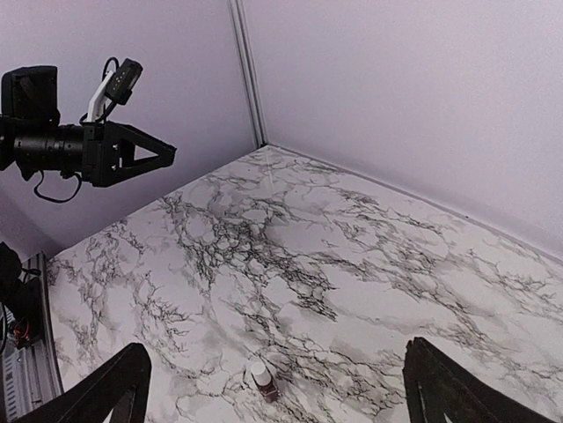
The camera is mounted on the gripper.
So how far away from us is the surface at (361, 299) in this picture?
40 centimeters from the camera.
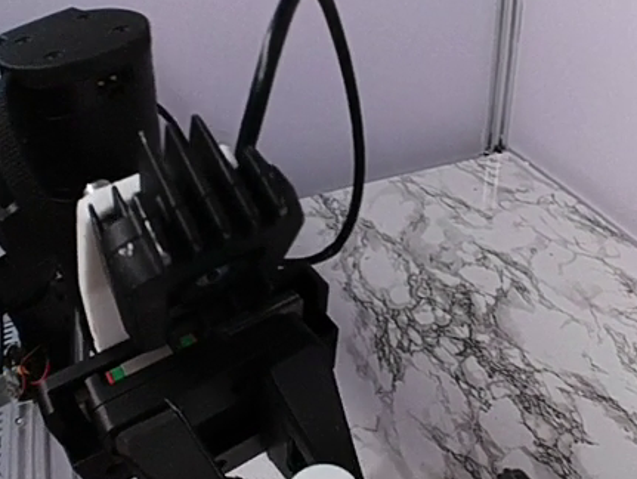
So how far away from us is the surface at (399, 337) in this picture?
52 centimeters from the camera.
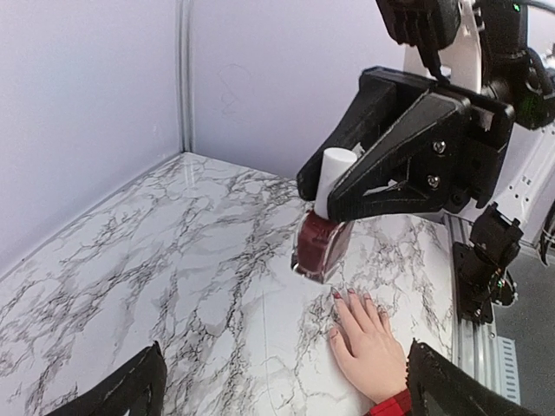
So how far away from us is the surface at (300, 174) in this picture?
14 centimeters from the camera.
